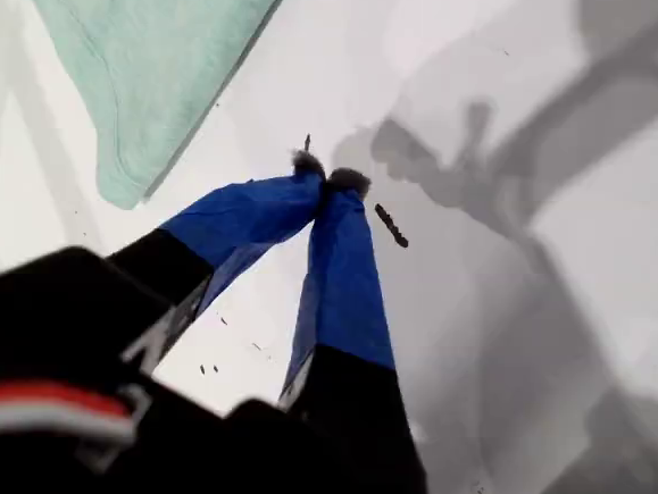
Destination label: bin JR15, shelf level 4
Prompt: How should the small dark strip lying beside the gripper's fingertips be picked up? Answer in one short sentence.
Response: Pinch it gently between the fingertips so it doesn't crumble or break.

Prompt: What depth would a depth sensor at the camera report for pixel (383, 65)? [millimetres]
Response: 183 mm.

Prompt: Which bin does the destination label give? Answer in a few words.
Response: Bin JR15

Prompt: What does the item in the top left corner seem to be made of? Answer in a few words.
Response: Soft fabric

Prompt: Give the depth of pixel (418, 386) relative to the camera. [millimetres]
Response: It's roughly 198 mm from the lens.

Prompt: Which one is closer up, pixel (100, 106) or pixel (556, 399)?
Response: The closer one is pixel (556, 399).

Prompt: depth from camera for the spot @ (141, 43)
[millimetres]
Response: It's 251 mm away.

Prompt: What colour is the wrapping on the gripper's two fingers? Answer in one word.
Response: Blue

